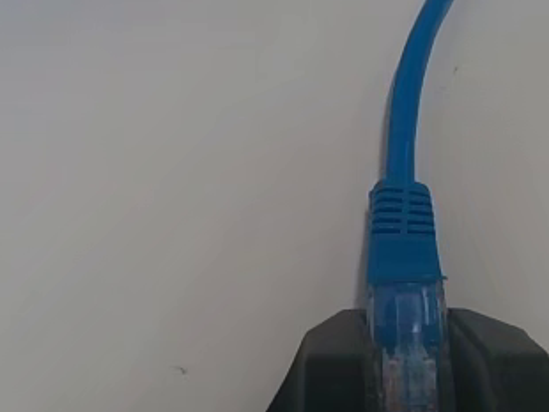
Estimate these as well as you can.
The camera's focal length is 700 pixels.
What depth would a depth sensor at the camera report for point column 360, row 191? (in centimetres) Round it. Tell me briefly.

Roughly 12 cm from the viewpoint.

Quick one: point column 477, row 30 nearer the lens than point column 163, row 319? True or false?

false

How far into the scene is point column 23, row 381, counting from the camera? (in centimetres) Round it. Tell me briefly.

11 cm from the camera.

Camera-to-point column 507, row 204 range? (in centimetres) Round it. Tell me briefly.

Point column 507, row 204 sits about 12 cm away.

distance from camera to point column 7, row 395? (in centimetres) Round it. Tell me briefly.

About 11 cm.

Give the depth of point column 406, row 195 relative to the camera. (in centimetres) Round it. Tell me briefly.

Depth: 11 cm.

